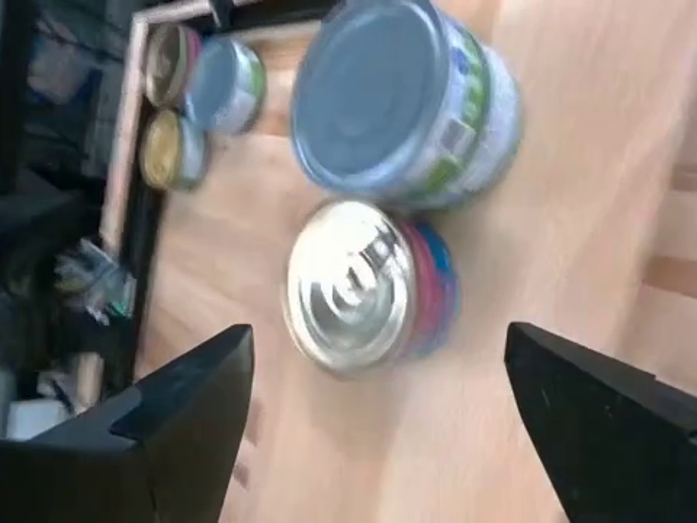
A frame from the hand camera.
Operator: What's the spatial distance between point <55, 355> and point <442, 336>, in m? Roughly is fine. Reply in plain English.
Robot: The straight-line distance between point <55, 355> and point <442, 336> is 0.49 meters.
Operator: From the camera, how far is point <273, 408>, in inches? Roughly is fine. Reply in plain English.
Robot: Point <273, 408> appears at a camera distance of 13 inches.
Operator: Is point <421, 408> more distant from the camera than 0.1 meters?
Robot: yes
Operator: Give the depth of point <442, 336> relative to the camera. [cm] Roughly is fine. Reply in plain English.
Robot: The camera is separated from point <442, 336> by 23 centimeters.
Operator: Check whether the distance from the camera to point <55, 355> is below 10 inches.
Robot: no
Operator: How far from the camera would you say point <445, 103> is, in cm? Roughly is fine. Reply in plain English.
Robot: The z-distance from the camera to point <445, 103> is 17 centimeters.
